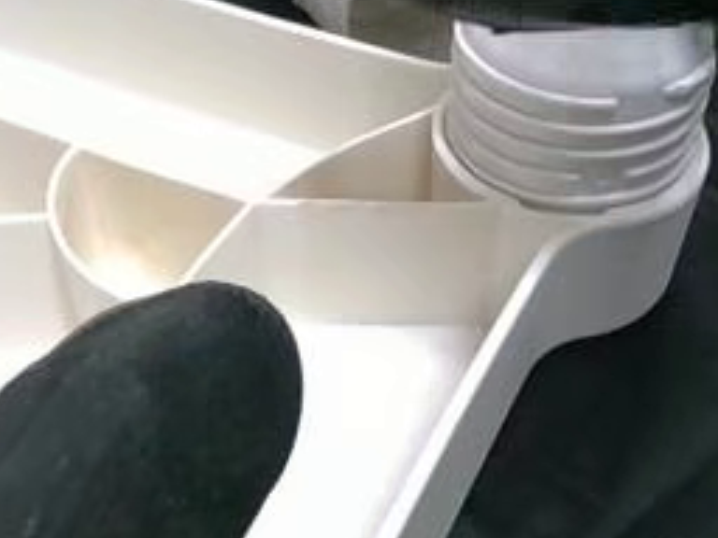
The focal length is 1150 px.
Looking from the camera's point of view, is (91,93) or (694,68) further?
(91,93)

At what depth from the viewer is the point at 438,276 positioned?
21.1 cm

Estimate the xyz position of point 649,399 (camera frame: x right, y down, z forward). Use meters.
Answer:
(0.057, 0.026, 0.218)

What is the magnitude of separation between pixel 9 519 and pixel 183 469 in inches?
0.61

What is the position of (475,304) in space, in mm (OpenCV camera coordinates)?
(22, 7, 214)

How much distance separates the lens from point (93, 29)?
24.4cm

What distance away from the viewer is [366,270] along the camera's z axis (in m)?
0.211

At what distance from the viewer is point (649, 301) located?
0.739 ft

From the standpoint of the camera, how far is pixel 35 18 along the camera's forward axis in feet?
0.819

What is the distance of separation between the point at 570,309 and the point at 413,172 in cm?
3.9

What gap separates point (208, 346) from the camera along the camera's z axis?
89 mm

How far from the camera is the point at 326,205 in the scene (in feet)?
0.672

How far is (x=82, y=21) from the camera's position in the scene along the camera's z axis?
0.245 meters

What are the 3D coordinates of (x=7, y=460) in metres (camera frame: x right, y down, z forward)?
(-0.020, 0.011, 0.071)

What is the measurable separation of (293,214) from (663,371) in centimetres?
8.0

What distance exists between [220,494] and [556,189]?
12.4cm

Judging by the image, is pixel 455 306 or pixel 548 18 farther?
pixel 455 306

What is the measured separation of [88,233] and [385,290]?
0.053 metres

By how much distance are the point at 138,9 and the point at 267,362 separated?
15.7 cm

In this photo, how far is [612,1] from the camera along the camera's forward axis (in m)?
0.140
